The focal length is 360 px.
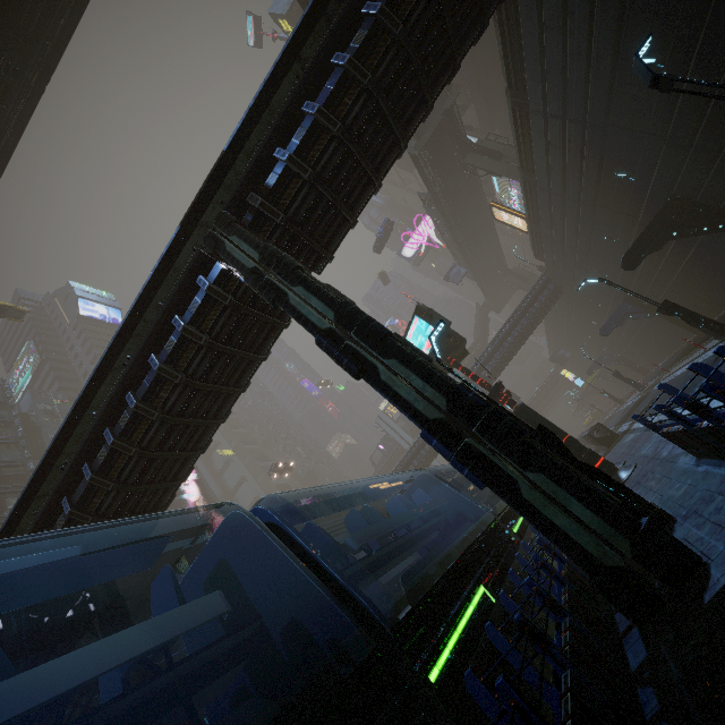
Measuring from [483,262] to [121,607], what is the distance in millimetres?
49947

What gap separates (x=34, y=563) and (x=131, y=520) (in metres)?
9.87

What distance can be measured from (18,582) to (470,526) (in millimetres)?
9346

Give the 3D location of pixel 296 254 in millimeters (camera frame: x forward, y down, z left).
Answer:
(10508, -3136, 1921)

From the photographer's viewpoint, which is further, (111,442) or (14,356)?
(14,356)

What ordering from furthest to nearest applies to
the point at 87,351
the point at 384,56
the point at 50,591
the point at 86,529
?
the point at 87,351
the point at 86,529
the point at 384,56
the point at 50,591

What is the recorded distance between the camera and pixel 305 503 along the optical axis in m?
7.66

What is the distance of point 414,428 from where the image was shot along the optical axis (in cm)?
6312

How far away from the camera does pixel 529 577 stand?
4.73 metres

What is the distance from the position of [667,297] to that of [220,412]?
28.5m

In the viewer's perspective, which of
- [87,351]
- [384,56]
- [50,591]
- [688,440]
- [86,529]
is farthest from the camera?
[87,351]

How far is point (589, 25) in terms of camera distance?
12.3 m

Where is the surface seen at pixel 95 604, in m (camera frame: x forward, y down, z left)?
(13.55, 9.04, 9.97)

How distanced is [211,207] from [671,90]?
11079 mm

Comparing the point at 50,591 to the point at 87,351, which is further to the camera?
the point at 87,351

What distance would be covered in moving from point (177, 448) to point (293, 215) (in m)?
8.04

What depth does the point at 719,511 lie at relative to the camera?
4992 millimetres

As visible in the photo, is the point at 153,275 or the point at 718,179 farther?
the point at 718,179

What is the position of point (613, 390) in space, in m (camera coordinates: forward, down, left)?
(60.72, 4.65, -42.03)

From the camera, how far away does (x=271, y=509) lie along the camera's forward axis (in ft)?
18.7

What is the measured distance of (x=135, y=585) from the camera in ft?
132

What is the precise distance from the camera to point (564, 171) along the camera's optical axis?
1970cm

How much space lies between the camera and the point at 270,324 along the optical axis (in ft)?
37.0
